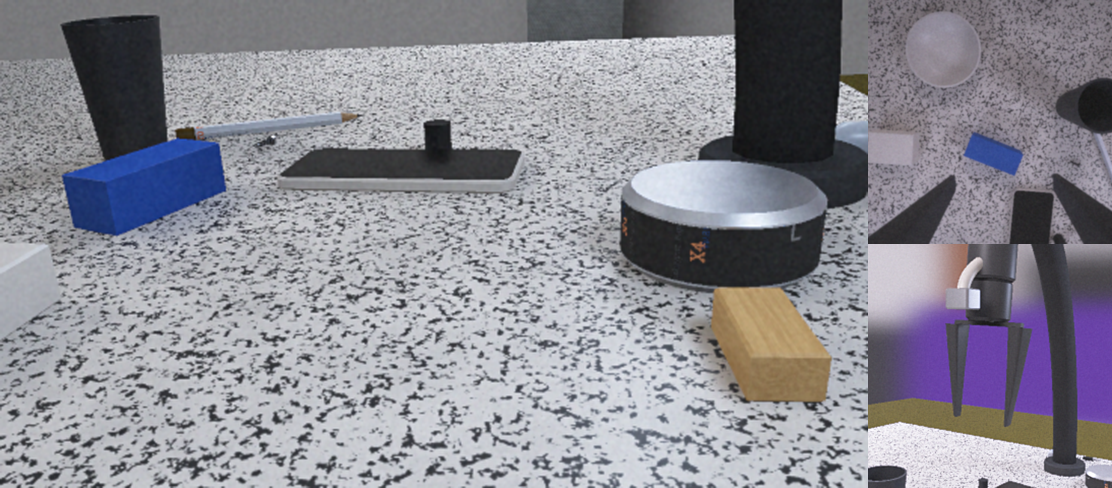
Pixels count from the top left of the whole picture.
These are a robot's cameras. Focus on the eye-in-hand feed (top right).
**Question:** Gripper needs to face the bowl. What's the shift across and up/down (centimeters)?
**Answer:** Left by 10 cm, up by 15 cm.

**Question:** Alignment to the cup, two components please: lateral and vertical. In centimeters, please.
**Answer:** Right by 14 cm, up by 6 cm.

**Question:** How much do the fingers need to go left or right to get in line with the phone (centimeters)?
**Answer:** Right by 5 cm.

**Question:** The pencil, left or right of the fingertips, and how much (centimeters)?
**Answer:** Right by 18 cm.

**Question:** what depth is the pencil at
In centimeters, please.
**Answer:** Approx. 31 cm.

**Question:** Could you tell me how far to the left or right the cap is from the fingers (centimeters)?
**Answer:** Right by 9 cm.

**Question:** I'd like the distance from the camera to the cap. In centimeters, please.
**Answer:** Approx. 30 cm.

